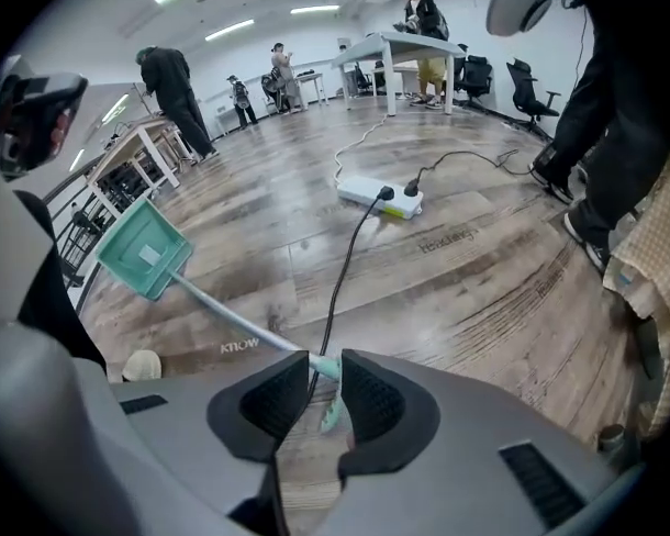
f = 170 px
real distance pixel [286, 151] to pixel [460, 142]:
101.0 cm
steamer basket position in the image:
not in frame
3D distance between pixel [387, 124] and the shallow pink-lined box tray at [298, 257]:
not in view
